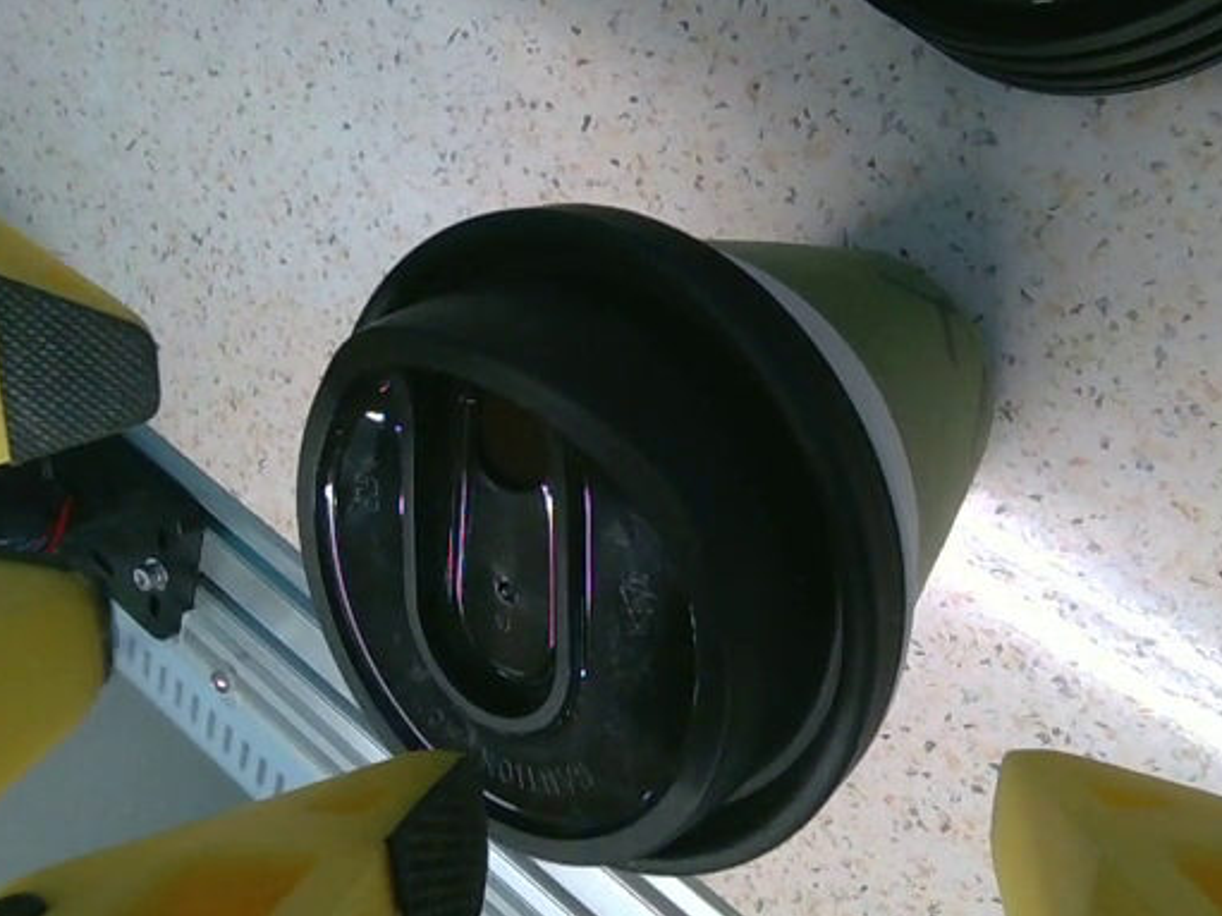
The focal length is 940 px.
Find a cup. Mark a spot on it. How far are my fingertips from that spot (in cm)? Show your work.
Where the fingertips would meet: at (732, 795), depth ≈ 9.3 cm
Cup: at (622, 558), depth ≈ 10.2 cm
Ahead = object depth - fingertip depth = 10.2 - 9.3 = 0.9 cm
Right of the fingertips ≈ -1.2 cm
Down from the fingertips ≈ -2.3 cm
Total distance = √(ahead² + right² + down²) = √(0.9² + (-1.2)² + (-2.3)²) = 2.7 cm
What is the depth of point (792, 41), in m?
0.20
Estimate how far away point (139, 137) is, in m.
0.32
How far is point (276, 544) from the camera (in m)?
0.34
